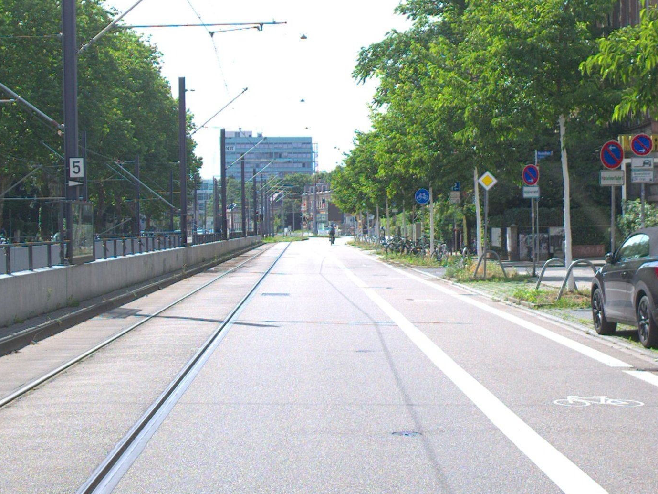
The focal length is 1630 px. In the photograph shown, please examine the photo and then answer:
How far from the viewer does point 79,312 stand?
27.0 meters

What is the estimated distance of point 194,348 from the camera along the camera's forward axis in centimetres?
2074

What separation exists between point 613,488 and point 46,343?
43.6 ft

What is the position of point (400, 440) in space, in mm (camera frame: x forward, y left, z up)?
(11966, -524, -1406)

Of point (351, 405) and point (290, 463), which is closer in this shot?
point (290, 463)

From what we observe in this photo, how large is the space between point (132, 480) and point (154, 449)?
1.34 m

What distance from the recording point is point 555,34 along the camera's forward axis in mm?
32129

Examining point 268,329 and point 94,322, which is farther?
point 94,322

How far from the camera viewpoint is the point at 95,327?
25.2 meters

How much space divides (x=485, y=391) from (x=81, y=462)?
5.77 meters

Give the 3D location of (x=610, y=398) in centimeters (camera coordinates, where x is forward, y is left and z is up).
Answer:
(1512, -260, -139)

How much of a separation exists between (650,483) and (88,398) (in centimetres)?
639

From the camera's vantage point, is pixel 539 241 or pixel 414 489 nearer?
pixel 414 489

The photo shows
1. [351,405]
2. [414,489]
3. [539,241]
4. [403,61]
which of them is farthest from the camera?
[403,61]

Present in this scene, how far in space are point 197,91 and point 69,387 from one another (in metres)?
46.1

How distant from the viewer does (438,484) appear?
32.4ft

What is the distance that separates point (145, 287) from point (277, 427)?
2533 centimetres

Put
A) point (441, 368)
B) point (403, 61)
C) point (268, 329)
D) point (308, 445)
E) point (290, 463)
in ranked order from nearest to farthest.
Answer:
point (290, 463), point (308, 445), point (441, 368), point (268, 329), point (403, 61)

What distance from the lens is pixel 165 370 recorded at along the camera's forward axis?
17.6m

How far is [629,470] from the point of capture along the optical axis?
415 inches

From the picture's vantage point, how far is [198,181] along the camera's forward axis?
6142 cm

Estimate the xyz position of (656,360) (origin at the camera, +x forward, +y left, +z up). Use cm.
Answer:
(1942, -389, -134)

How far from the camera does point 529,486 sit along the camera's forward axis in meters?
9.86
